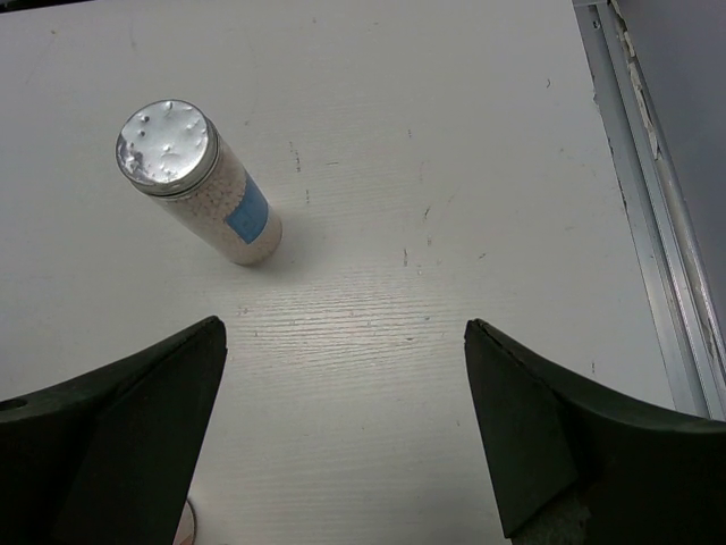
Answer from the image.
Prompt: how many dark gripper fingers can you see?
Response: there are two gripper fingers.

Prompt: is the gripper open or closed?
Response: open

Prompt: How far are the small blue label seen at (247, 211) and the point at (584, 244) from each other? A rough figure will do. Answer in a sentence.
Response: I get 27 cm.

Prompt: Tell me which of the small blue label seen at (247, 211) and the white shaker seen at (195, 183) sits nearer to the lens. Answer in a sentence.
Response: I'd say the white shaker.

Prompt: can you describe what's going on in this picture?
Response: a clear container with a silvery top and pale grains inside stands on a scuffed white surface. two dark gripper fingers reach in from the lower left and right, and part of a round-edged object peeks out at the bottom left. a metal track runs along the right side.

Prompt: Estimate the distance from the camera to the point at (127, 353). A rough figure will do. Answer in a sentence.
Response: I'd say 38 cm.

Prompt: Pick the nearer of the point at (230, 249) and the point at (506, 77). Tell me briefly.
Response: Closer: the point at (230, 249)

